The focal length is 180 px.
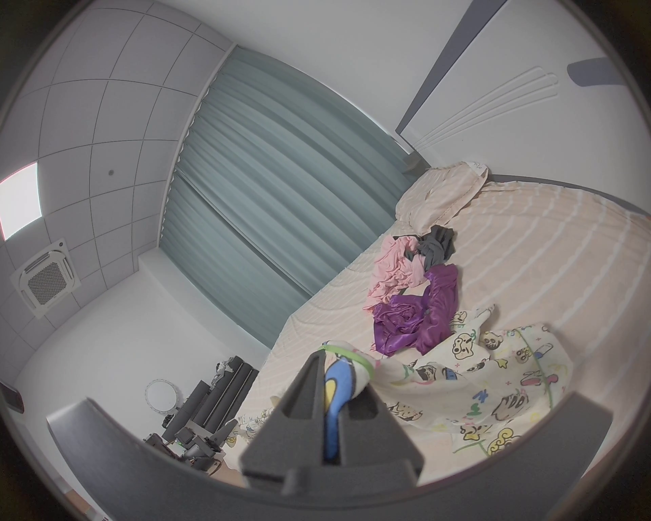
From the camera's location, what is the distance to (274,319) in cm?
238.9

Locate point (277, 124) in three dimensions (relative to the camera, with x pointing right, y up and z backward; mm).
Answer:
(-439, 1280, -1354)

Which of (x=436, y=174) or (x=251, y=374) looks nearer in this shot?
(x=436, y=174)

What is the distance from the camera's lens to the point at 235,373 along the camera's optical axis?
218.7 centimetres

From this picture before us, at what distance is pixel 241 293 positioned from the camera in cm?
233.4

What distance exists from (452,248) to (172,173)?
309.4 cm

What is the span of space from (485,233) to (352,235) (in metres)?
1.257

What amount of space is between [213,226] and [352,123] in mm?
1953

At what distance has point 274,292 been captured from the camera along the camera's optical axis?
216.4 centimetres

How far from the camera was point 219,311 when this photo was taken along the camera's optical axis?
263.1 cm

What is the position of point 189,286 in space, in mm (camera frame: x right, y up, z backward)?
(-2314, -431, -2533)

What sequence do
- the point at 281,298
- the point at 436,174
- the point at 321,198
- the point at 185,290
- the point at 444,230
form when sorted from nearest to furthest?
the point at 444,230 < the point at 436,174 < the point at 321,198 < the point at 281,298 < the point at 185,290

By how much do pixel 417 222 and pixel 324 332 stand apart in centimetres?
71.0

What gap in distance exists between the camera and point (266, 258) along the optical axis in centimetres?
199.7

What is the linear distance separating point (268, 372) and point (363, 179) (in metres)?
1.729

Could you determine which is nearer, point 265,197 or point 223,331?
point 265,197

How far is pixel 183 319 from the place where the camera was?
2.364 meters

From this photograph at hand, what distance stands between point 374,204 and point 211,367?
3.251 metres

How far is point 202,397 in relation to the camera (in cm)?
167.4

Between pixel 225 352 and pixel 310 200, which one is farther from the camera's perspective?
pixel 225 352

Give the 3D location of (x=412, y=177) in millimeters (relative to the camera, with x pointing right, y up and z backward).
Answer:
(785, 747, -1372)

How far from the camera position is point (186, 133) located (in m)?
1.533

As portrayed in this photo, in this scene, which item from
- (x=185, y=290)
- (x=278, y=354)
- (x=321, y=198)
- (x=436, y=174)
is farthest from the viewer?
(x=185, y=290)
